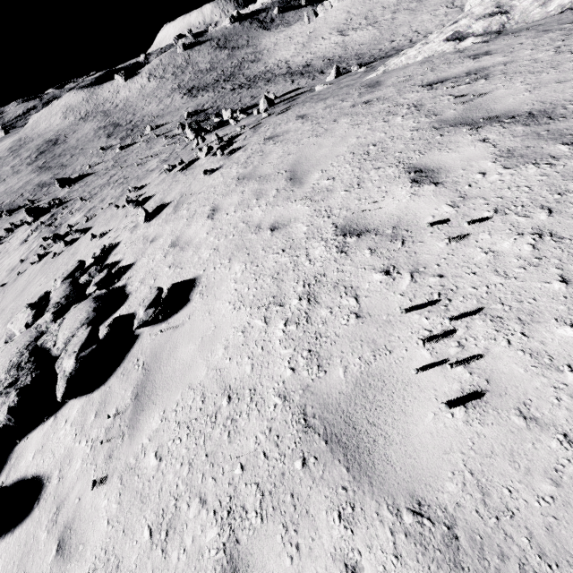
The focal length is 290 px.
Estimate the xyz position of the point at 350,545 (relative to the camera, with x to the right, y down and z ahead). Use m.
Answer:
(0.36, 1.44, 1.59)

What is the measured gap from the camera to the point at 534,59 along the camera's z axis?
4.18m

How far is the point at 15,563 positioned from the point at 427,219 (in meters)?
5.36

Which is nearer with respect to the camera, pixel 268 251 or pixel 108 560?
pixel 108 560

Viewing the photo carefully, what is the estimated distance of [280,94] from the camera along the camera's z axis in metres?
37.6

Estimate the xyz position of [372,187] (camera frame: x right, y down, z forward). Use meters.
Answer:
(1.11, -1.27, 3.69)

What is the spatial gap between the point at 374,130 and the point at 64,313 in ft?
24.7

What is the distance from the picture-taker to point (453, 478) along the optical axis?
61.0 inches

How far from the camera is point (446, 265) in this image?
2.41 meters

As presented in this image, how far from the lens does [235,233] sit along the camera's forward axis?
4.93 metres

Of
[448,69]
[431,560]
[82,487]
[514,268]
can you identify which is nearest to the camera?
[431,560]

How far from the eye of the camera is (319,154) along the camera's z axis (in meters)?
5.25

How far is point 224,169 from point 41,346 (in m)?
5.81

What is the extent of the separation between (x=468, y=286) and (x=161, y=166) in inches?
733

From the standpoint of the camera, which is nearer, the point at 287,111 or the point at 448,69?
the point at 448,69

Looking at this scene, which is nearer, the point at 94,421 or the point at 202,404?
the point at 202,404

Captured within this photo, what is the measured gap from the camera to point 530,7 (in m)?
6.00

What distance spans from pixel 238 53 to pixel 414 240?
99.8 m

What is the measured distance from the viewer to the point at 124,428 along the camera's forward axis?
10.5 feet

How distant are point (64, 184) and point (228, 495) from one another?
48534 mm

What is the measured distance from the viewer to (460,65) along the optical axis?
17.6 ft

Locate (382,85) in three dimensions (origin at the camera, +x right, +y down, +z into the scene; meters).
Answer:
(2.25, -4.70, 6.70)

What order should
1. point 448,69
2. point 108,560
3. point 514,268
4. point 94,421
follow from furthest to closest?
point 448,69
point 94,421
point 108,560
point 514,268
